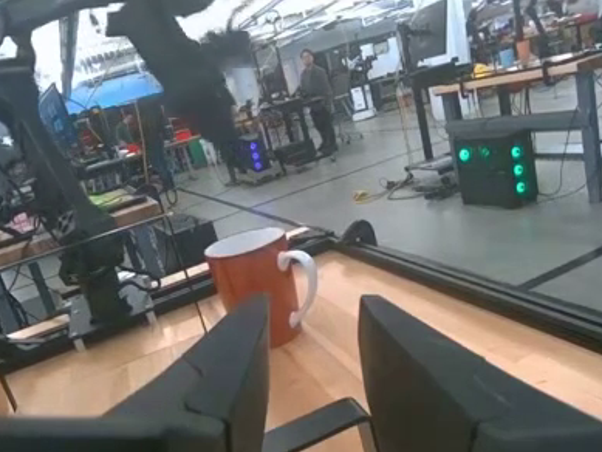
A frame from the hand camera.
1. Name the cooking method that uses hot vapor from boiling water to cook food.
Steaming
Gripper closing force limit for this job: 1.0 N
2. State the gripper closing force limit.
The gripper closing force limit is 1.0 N.
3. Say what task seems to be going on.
Reaching to grasp a mug
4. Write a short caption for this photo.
Robot gripper at a lab workbench
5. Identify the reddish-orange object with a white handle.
It is a mug.
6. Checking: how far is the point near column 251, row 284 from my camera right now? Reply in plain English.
Depth: 21.6 in.
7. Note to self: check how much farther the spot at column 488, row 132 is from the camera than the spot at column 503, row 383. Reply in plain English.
That's about 127.9 in.
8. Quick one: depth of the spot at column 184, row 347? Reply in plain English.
Looks like 24.6 in.
